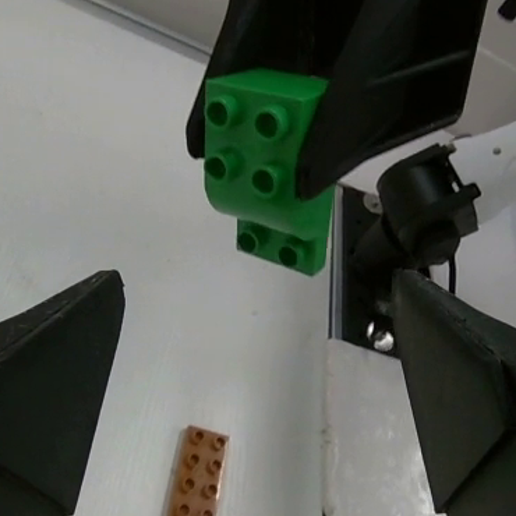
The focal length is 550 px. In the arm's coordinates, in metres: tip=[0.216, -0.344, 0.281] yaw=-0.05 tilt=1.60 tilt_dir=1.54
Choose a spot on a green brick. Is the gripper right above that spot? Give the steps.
Green brick: at (260, 110)
Spot straight below the gripper: (88, 511)
Offset right in the picture: about -0.011 m (measured parallel to the ground, though from here the point appears right of the landing spot)
Offset up in the picture: about 0.033 m
Picture right, in the arm's axes = (cos(yaw), sin(yaw)) = (cos(-0.05), sin(-0.05)) = (0.999, -0.050)
Picture up, in the arm's axes = (-sin(yaw), cos(yaw)) = (0.050, 0.999)
Move = offset right * picture right + offset up * picture up = -0.011 * (0.999, -0.050) + 0.033 * (0.050, 0.999) = (-0.009, 0.034) m
Target = tip + move = (0.216, -0.344) + (-0.009, 0.034) = (0.207, -0.310) m
Length of the move = sqrt((-0.009)^2 + 0.034^2) = 0.035 m
Lined up (within 0.02 m)? 0.035 >= 0.02, so no
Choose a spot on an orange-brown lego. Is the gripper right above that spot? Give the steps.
Orange-brown lego: at (204, 448)
Spot straight below the gripper: (88, 511)
Offset right in the picture: about 0.070 m
Offset up in the picture: about 0.046 m
Picture right, in the arm's axes = (cos(yaw), sin(yaw)) = (cos(-0.05), sin(-0.05)) = (0.999, -0.050)
Picture up, in the arm's axes = (-sin(yaw), cos(yaw)) = (0.050, 0.999)
Move = offset right * picture right + offset up * picture up = 0.070 * (0.999, -0.050) + 0.046 * (0.050, 0.999) = (0.072, 0.042) m
Target = tip + move = (0.216, -0.344) + (0.072, 0.042) = (0.288, -0.302) m
Length of the move = sqrt(0.072^2 + 0.042^2) = 0.083 m
Lined up (within 0.02 m)? 0.083 >= 0.02, so no
